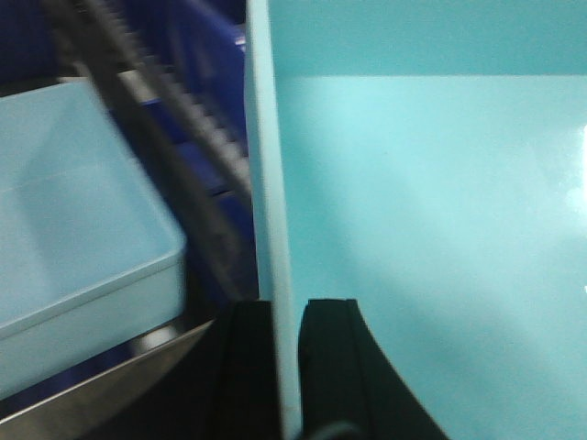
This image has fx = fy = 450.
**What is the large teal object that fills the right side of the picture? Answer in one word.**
bin

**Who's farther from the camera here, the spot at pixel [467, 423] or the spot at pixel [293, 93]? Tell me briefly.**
The spot at pixel [293, 93], it's more distant.

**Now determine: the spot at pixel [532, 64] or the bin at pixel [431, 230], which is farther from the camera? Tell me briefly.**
The farther one is the spot at pixel [532, 64].

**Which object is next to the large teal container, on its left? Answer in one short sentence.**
A light blue bin is next to the large teal container, on its left.

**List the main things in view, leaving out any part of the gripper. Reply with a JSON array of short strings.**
["large teal bin", "light blue bin", "dark blue and grey structure in the background"]

